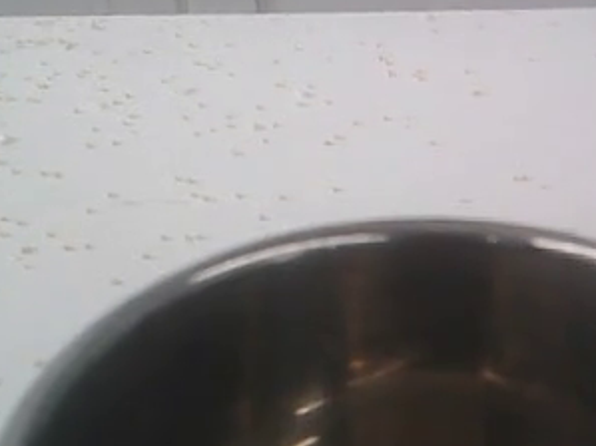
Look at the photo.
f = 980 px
true distance pixel column 365, row 150 to pixel column 2, row 393 = 11.9 centimeters
pixel column 54, row 186 range from camera = 28.2 centimeters
more distant: pixel column 40, row 70 or pixel column 2, row 393 = pixel column 40, row 70
camera depth of pixel column 236, row 28 = 36.0 centimeters
